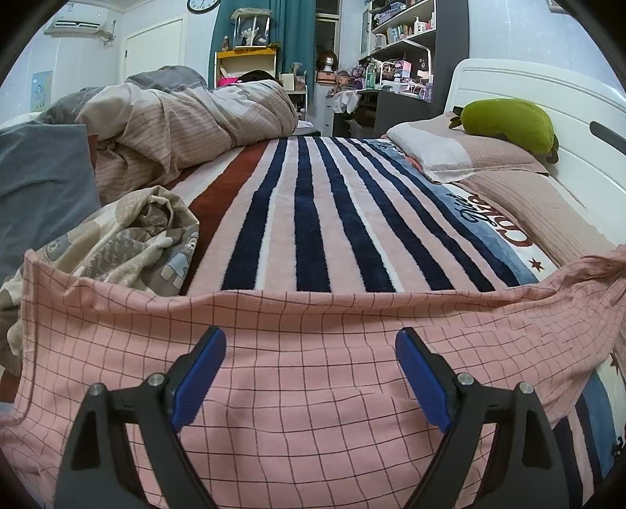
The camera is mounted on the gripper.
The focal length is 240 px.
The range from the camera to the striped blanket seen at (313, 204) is 38.2 centimeters.
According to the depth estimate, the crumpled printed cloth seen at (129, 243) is 18.6 centimeters from the camera.
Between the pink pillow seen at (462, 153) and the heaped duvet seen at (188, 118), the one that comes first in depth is the heaped duvet.
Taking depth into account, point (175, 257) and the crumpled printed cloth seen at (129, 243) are 5.2 centimeters apart.
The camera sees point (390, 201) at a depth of 41.9 centimeters.
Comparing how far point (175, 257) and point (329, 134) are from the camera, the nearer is point (175, 257).
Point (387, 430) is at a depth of 10.8 centimeters.
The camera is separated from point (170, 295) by 18.8 centimeters.
